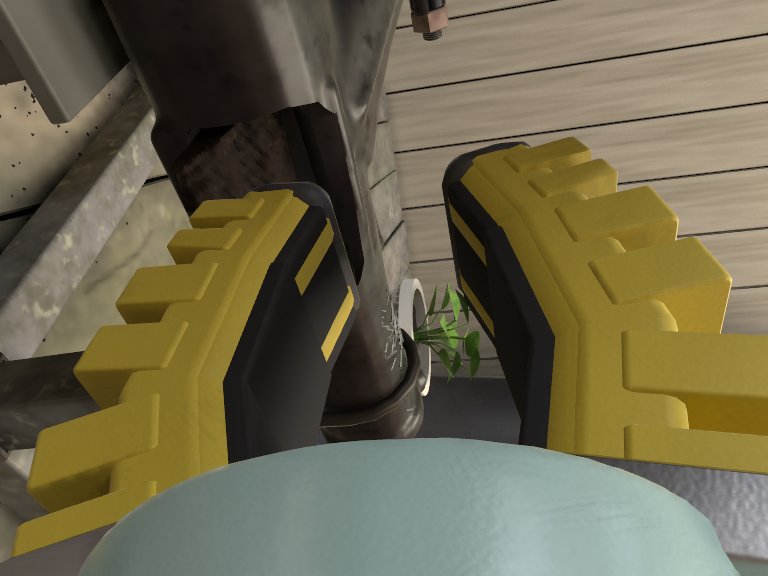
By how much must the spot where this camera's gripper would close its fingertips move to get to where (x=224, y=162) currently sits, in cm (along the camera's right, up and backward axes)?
(-4.3, 2.7, -3.6)

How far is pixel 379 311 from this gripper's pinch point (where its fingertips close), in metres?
0.098

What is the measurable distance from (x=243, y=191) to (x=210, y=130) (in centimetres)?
1.8

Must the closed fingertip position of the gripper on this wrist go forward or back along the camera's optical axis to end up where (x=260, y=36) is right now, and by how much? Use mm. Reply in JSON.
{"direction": "forward", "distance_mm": 21}

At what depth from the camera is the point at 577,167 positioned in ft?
0.330

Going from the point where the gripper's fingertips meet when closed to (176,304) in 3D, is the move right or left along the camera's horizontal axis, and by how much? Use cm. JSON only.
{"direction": "left", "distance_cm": 3.4}

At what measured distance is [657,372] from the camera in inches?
2.63

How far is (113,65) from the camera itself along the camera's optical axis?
0.503 feet

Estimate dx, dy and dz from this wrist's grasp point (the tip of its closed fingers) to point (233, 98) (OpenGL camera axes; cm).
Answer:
(-3.8, 4.0, -2.8)

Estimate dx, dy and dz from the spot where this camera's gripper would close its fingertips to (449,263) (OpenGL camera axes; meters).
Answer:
(0.176, 0.062, -1.569)

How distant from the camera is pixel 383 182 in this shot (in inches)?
57.04

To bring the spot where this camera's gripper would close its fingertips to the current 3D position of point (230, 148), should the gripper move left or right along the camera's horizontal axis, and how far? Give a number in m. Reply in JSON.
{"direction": "left", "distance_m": 0.042}

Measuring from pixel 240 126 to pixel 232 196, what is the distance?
0.72 inches

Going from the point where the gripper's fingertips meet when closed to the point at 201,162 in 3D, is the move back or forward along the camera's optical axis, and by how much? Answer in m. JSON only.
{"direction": "forward", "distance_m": 0.032}

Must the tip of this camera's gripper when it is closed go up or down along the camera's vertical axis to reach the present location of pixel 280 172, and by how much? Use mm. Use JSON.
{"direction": "up", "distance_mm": 28}

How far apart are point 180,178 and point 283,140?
3.5 centimetres

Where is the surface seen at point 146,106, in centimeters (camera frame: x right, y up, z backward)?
(-17.3, 13.3, -45.2)

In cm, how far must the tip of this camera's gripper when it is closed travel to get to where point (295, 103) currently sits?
5.9

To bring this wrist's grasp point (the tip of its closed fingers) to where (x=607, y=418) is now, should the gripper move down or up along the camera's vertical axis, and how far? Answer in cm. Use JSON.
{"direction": "down", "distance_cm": 1.8}

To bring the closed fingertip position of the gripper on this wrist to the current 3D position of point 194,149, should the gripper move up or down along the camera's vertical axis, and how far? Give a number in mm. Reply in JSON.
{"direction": "up", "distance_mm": 30}
